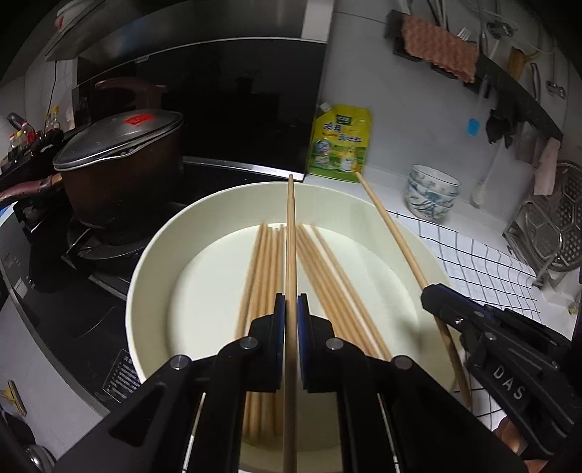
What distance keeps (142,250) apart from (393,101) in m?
0.54

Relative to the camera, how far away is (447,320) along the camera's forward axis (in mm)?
106

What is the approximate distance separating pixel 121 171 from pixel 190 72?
349mm

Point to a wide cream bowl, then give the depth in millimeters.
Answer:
[152,276], 166 millimeters

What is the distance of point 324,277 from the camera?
0.778 feet

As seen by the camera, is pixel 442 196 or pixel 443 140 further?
pixel 443 140

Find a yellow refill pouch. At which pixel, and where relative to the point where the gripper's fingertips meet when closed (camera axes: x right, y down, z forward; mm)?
(340, 143), offset (111, -260, 324)

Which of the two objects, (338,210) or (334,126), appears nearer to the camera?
(338,210)

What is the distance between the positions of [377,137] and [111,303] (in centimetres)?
58.0

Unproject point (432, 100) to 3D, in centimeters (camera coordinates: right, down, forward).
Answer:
(32.1, -32.6, 35.1)

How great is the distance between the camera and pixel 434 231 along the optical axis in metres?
0.37

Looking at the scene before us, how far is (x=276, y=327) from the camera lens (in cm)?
9.1

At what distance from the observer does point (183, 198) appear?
0.27m

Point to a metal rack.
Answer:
[549, 229]

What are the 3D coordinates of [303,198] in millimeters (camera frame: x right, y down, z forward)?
(16, -59, 283)

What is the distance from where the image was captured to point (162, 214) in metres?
0.25

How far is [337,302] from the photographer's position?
0.21m

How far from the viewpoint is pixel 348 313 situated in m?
0.21

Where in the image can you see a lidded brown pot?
[116,164]

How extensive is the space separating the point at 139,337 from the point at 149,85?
0.30 meters

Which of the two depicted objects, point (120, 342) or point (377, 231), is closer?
point (120, 342)
